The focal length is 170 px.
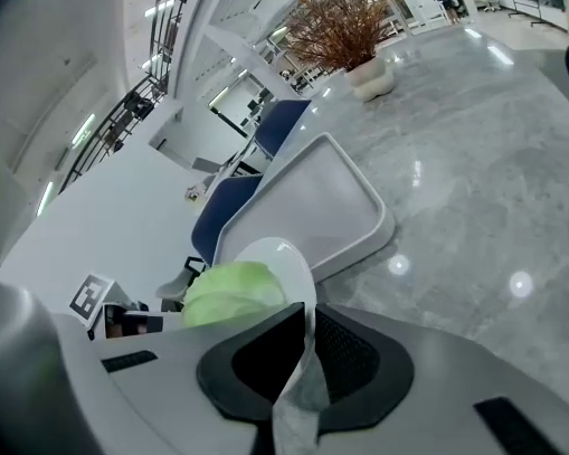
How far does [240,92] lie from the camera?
4.915 metres

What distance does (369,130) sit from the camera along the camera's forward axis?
246mm

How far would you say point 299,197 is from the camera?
0.944 ft

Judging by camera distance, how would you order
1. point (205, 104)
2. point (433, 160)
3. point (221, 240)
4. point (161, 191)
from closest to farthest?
point (433, 160), point (221, 240), point (161, 191), point (205, 104)

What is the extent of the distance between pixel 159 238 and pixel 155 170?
1.026 metres

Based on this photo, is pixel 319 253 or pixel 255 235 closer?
pixel 319 253

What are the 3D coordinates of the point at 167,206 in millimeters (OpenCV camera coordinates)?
(-1814, -309, 2395)

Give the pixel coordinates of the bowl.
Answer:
(278,261)

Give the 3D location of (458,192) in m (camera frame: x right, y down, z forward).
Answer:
(0.161, -0.032, 0.107)

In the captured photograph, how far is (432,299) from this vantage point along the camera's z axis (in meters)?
0.098

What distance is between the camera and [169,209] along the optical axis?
95.21 inches

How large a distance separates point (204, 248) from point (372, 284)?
530 millimetres

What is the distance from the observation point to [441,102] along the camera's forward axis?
14.9 cm

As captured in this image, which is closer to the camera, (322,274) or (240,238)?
(322,274)

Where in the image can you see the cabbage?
(233, 292)

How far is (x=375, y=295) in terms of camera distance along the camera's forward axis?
137 mm

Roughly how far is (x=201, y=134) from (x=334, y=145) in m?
5.509

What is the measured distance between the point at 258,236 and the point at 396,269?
0.824ft

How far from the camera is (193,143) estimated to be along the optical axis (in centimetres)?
432.3
